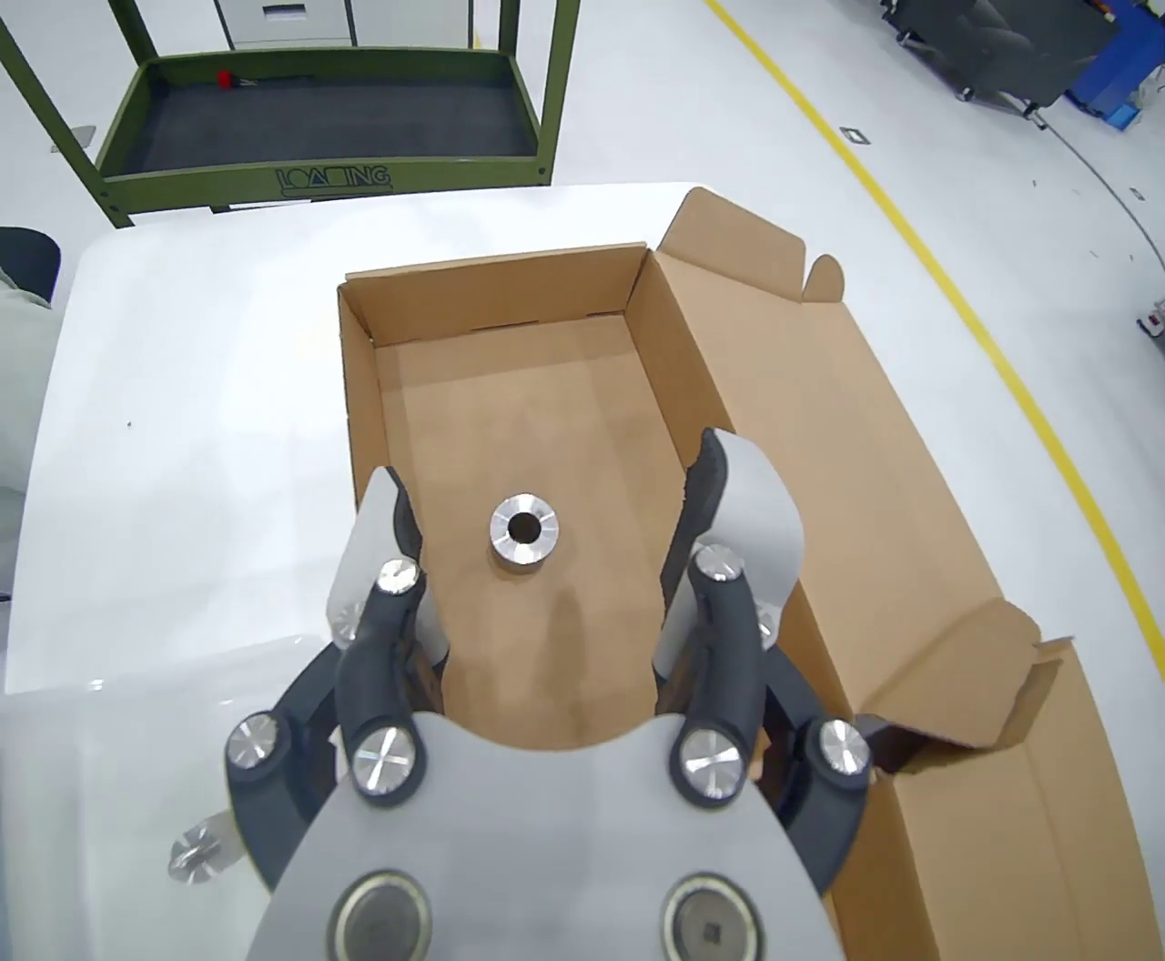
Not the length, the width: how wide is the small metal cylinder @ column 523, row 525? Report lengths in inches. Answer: It's about 1.4 in across.
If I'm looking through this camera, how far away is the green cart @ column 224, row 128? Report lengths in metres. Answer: The depth is 0.665 m.
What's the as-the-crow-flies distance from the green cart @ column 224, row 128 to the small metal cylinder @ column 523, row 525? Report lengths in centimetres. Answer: Approximately 89.8 cm.
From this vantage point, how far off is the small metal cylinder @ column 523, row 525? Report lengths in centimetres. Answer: The camera is 24.6 cm from the small metal cylinder @ column 523, row 525.
